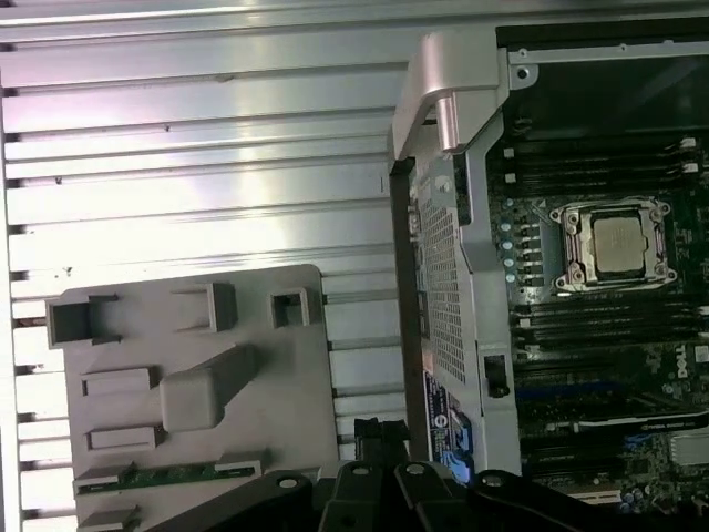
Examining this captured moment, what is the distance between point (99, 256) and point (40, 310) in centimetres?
6.8

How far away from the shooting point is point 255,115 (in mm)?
377

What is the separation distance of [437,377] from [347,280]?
11.5 cm

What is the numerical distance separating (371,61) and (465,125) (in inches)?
8.11

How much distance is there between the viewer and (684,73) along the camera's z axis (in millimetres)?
244

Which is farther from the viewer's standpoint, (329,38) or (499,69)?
(329,38)

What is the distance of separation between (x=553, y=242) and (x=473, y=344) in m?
0.194

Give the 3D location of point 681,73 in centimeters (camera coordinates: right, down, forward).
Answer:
(18.5, -11.1, 24.4)

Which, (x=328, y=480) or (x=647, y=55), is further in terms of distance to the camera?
(x=647, y=55)

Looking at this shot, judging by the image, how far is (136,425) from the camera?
35.6 centimetres

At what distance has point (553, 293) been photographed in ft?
1.172

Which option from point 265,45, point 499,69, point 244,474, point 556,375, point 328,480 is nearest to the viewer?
point 328,480

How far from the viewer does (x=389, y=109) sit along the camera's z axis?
379 millimetres

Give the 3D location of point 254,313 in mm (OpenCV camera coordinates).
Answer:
(-83, 35, 364)

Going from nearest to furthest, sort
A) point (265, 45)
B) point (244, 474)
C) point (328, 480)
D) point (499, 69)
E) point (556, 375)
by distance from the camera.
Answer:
point (328, 480), point (499, 69), point (244, 474), point (556, 375), point (265, 45)

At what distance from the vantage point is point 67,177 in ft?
1.225

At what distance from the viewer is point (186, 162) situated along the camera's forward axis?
0.375m

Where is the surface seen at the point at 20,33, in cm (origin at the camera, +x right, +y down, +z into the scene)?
(-28.9, -20.5, 37.5)

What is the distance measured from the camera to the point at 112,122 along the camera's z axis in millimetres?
375

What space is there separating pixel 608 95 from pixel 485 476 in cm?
26.5

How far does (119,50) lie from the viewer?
1.235 ft

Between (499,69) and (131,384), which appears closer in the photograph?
(499,69)

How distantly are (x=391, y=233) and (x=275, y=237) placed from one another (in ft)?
0.325
